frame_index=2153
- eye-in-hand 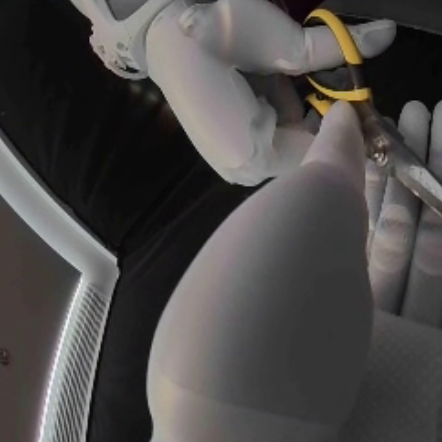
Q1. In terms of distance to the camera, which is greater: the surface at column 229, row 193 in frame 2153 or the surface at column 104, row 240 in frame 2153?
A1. Of the surface at column 229, row 193 in frame 2153 and the surface at column 104, row 240 in frame 2153, the one sitting further away is the surface at column 104, row 240 in frame 2153.

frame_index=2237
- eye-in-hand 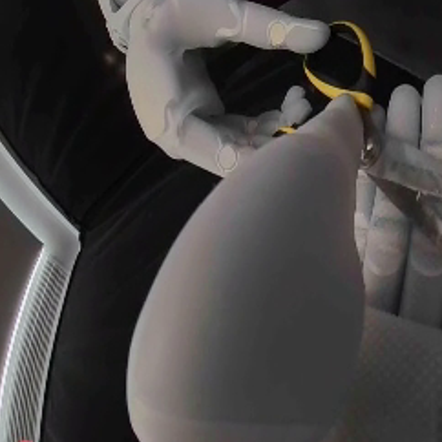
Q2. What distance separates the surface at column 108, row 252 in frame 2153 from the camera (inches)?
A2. The surface at column 108, row 252 in frame 2153 is at a depth of 60.9 inches.

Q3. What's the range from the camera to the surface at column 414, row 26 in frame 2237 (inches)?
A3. The camera is separated from the surface at column 414, row 26 in frame 2237 by 4.9 inches.

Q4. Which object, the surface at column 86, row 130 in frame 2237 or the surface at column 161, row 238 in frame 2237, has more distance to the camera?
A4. Of the surface at column 86, row 130 in frame 2237 and the surface at column 161, row 238 in frame 2237, the more distant from the viewpoint is the surface at column 86, row 130 in frame 2237.

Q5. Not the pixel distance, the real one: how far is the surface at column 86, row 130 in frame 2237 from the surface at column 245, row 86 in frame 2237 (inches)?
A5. Straight-line distance, the surface at column 86, row 130 in frame 2237 to the surface at column 245, row 86 in frame 2237: 34.0 inches.

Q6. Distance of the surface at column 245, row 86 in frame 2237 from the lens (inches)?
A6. In camera coordinates, the surface at column 245, row 86 in frame 2237 has a depth of 43.1 inches.

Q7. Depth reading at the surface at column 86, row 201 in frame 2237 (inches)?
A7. Measured from the camera, the surface at column 86, row 201 in frame 2237 is 57.6 inches away.

